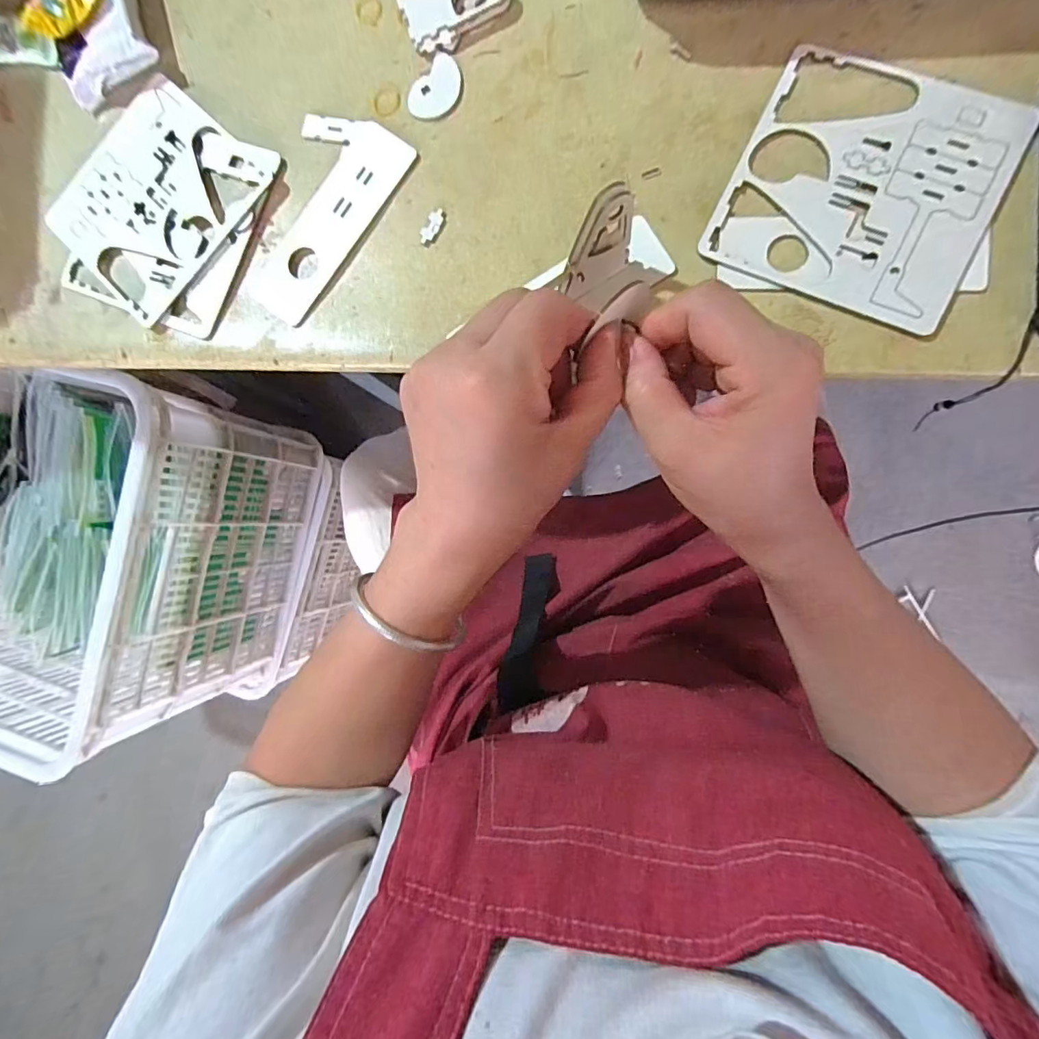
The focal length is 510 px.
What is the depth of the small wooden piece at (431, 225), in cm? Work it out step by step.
Edge pixels: (443, 209), (422, 245)
Real size ≈ 2.8 cm
Size in pixels = √((443 − 422)² + (245 − 209)²) = 42 px
Depth = focal length × real size ÷ size in pixels = 510 × 2.8 ÷ 42 = 34.0 cm
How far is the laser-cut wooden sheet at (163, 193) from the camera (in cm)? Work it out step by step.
Edge pixels: (182, 89), (78, 293)
Real size ≈ 16.8 cm
Size in pixels = √((182 − 78)² + (293 − 89)²) = 229 px
Depth = focal length × real size ÷ size in pixels = 510 × 16.8 ÷ 229 = 37.4 cm
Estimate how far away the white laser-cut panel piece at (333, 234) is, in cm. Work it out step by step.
Edge pixels: (375, 122), (256, 300)
Real size ≈ 15.0 cm
Size in pixels = √((375 − 256)² + (300 − 122)²) = 214 px
Depth = focal length × real size ÷ size in pixels = 510 × 15.0 ÷ 214 = 35.7 cm
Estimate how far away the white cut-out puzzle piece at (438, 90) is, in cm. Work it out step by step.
Edge pixels: (456, 60), (412, 117)
Real size ≈ 4.9 cm
Size in pixels = √((456 − 412)² + (117 − 60)²) = 72 px
Depth = focal length × real size ÷ size in pixels = 510 × 4.9 ÷ 72 = 34.7 cm
